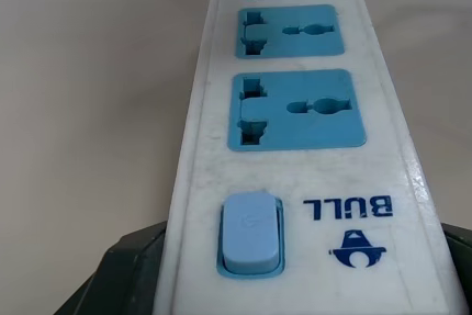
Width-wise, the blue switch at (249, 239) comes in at 1.0cm.
